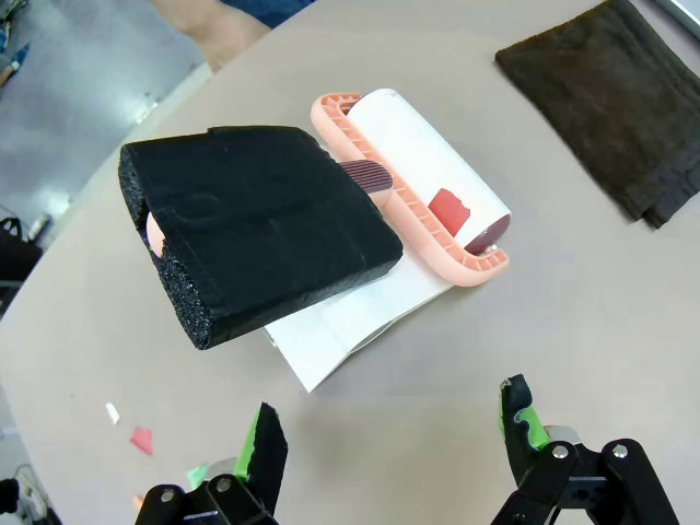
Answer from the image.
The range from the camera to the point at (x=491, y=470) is 21.3 cm.
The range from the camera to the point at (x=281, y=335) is 21.9 cm.
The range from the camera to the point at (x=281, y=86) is 28.3 cm.
